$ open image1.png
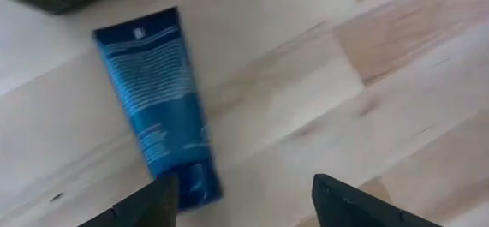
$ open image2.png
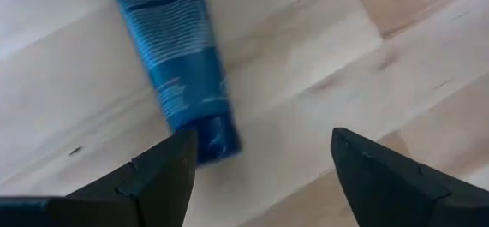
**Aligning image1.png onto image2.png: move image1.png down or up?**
up

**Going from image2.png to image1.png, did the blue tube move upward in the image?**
no

